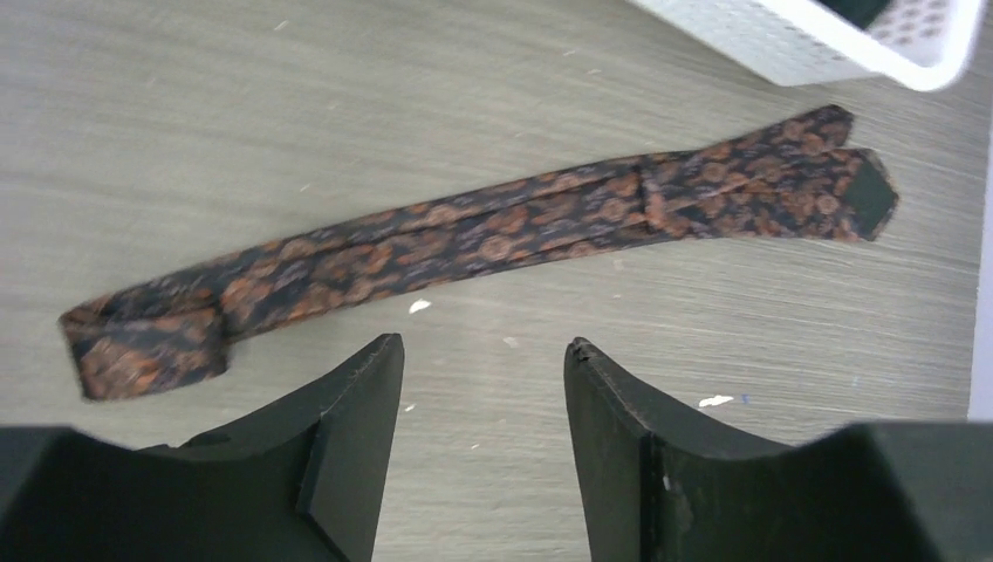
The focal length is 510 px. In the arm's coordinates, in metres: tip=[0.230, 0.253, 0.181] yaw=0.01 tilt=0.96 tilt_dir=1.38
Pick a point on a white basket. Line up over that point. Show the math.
White basket: pixel (728, 24)
Going straight down, the gripper lands at: (409, 332)
Error right in the picture ≈ 0.202 m
Error up in the picture ≈ 0.202 m
Picture right, in the arm's axes = (cos(yaw), sin(yaw)) = (cos(0.01), sin(0.01)) = (1.000, 0.010)
Picture up, in the arm's axes = (-sin(yaw), cos(yaw)) = (-0.010, 1.000)
Move = error right × picture right + error up × picture up = 0.202 × (1.000, 0.010) + 0.202 × (-0.010, 1.000) = (0.200, 0.204) m
Goal = tip + move = (0.230, 0.253) + (0.200, 0.204) = (0.430, 0.457) m
Distance to move = √(0.200² + 0.204²) = 0.286 m
Lined up before moving (within 0.02 m)? 0.286 ≥ 0.02, so no
